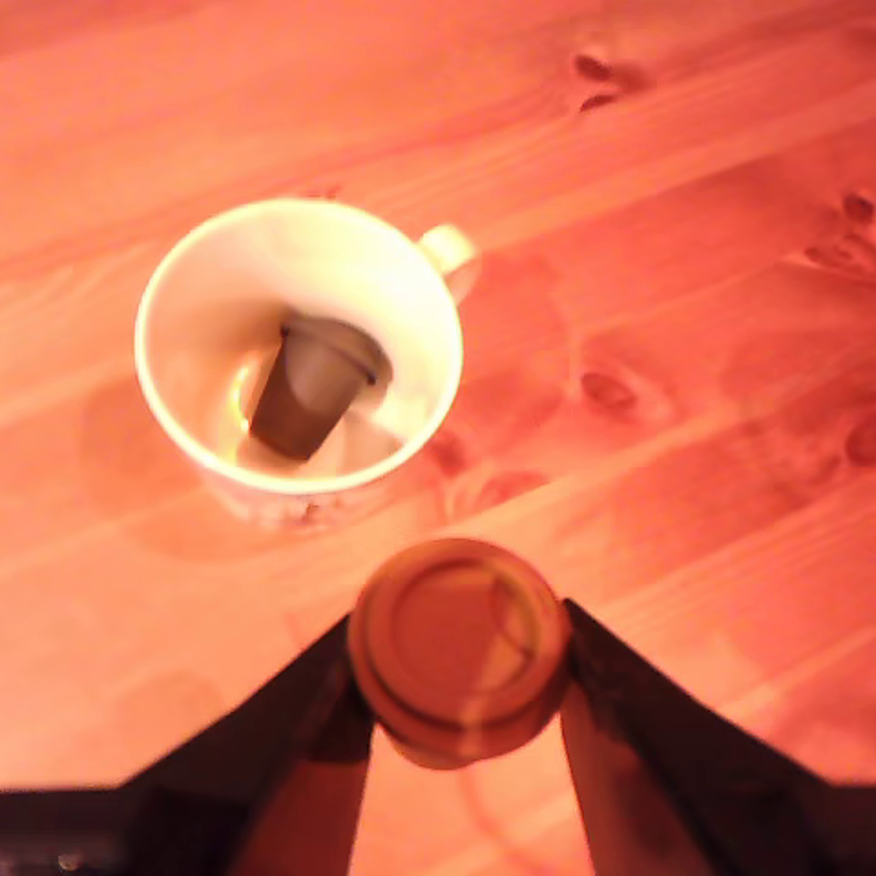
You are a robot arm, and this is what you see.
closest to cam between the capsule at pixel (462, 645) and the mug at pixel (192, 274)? the capsule
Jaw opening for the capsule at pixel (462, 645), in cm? 2.8 centimeters
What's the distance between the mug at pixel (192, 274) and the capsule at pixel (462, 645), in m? 0.151 meters
